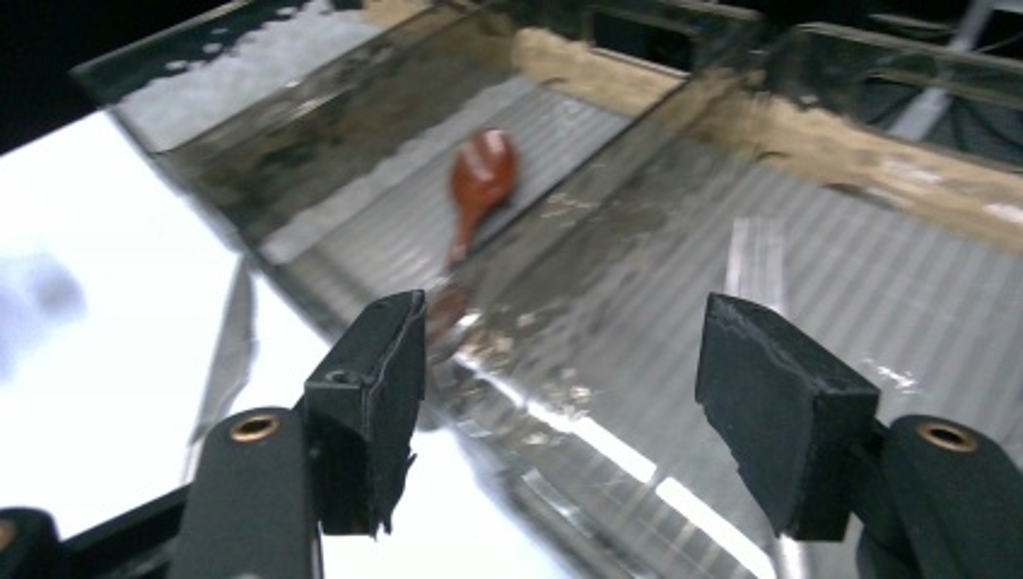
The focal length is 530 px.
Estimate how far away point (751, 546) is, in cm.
18.2
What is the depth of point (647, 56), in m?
0.33
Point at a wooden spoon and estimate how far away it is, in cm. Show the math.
Pixel: (483, 174)
Endpoints: (454, 197), (504, 198)
Apparent size = √((504 - 454)² + (198 - 197)²) = 50 px
True size ≈ 2.9 cm
Distance = focal length × true size / apparent size = 530 × 2.9 / 50 = 30.7 cm
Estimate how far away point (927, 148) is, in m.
0.25
